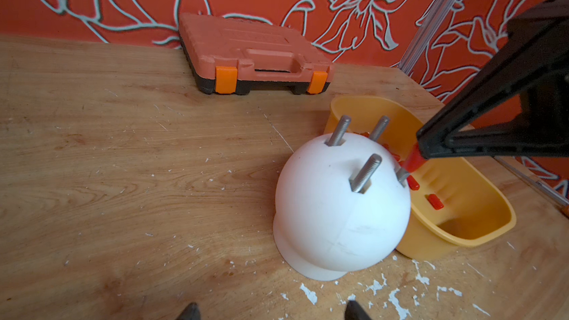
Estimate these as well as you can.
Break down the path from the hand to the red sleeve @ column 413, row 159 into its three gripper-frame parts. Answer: Right: 101 mm, up: 30 mm, forward: 88 mm
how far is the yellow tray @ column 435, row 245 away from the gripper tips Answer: 214 mm
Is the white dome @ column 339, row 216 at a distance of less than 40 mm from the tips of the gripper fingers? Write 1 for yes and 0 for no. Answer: 0
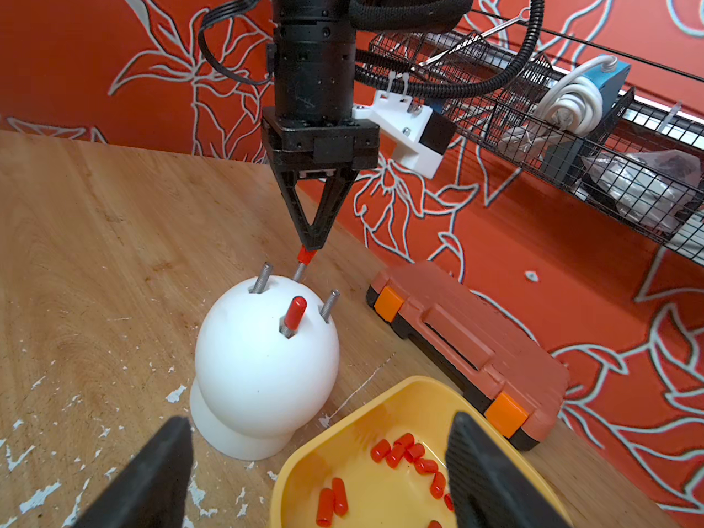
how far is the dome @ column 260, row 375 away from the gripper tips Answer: 174 mm
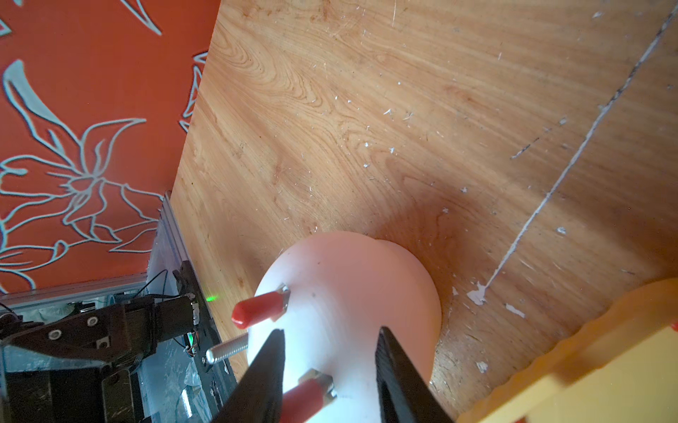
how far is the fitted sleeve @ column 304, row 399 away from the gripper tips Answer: 23 mm
